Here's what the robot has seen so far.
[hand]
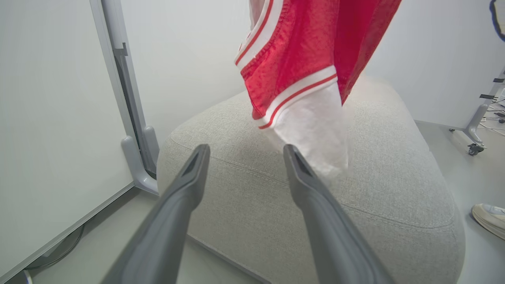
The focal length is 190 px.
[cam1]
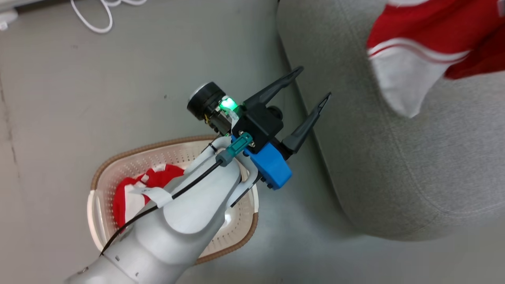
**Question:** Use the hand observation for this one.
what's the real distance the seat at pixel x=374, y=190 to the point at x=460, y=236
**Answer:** About 11.5 cm, straight-line.

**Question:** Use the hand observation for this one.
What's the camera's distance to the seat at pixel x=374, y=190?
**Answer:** The camera is 26.4 cm from the seat at pixel x=374, y=190.

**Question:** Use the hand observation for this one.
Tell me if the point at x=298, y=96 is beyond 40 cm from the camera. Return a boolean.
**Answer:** False

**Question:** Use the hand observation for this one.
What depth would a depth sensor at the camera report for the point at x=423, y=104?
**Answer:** Close to 104.9 cm.

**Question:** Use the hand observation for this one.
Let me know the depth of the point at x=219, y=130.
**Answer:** Approximately 39.1 cm.

